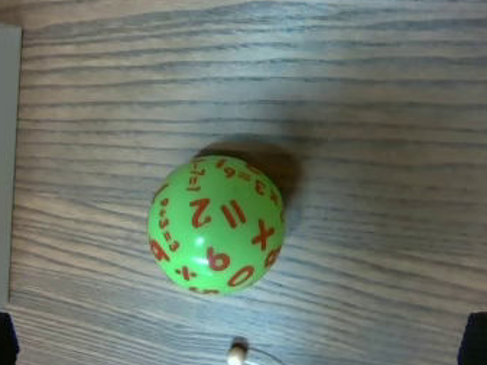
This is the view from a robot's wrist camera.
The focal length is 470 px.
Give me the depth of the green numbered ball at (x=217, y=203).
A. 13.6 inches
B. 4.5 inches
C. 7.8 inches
C.
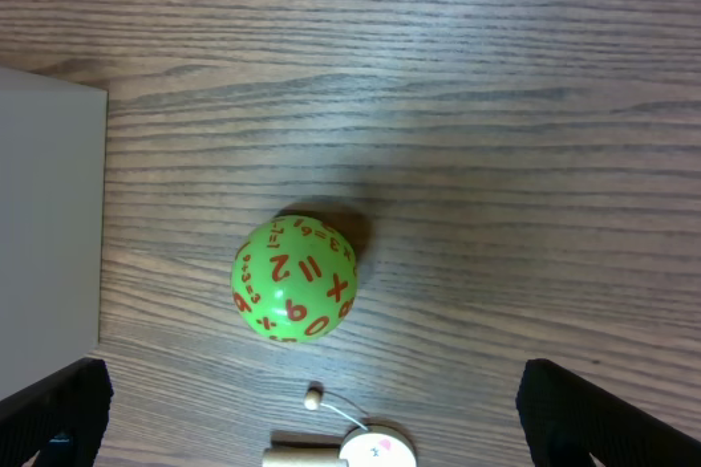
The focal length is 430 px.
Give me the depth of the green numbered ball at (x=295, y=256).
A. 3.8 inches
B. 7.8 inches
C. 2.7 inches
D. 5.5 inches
B.
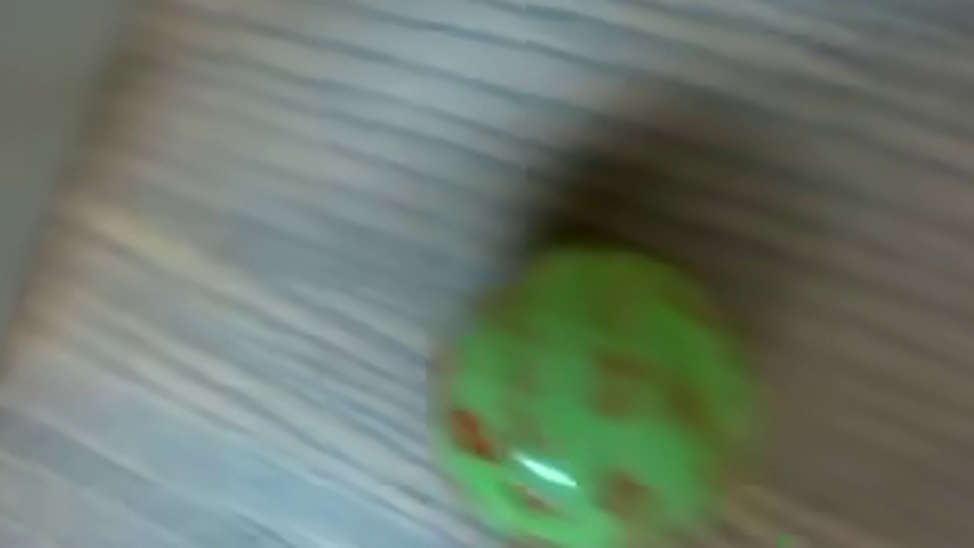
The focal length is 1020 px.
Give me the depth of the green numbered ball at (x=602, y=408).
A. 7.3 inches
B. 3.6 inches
A.
